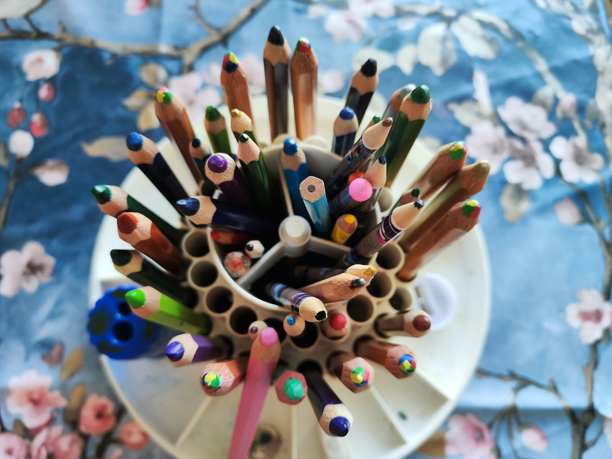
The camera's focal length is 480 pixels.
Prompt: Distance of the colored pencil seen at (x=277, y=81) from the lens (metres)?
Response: 0.214 metres

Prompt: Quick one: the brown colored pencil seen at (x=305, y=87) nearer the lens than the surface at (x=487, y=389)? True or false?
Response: true

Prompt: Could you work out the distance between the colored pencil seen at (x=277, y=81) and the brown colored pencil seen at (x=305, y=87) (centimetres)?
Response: 1.3 centimetres

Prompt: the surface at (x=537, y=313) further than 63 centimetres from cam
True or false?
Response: false

